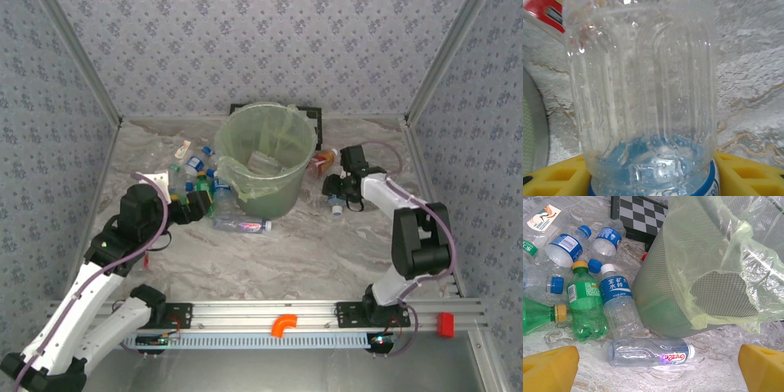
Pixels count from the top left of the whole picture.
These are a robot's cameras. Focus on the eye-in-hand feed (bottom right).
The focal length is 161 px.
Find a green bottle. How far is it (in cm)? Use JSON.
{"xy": [584, 304], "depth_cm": 28.0}
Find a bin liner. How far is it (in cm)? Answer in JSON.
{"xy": [735, 257], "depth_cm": 12.6}
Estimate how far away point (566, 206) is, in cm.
43.6
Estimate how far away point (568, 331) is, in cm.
30.0
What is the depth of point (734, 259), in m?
0.126
